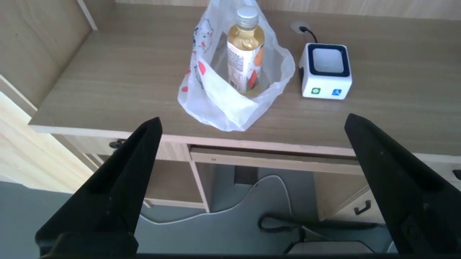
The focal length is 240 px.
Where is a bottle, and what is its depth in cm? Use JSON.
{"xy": [245, 35], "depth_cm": 41.1}
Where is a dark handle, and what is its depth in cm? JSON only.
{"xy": [359, 211], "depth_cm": 79.2}
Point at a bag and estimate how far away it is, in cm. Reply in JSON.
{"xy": [210, 100], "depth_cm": 46.7}
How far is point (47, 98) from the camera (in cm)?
51.9
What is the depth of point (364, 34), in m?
0.667
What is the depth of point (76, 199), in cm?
7.6
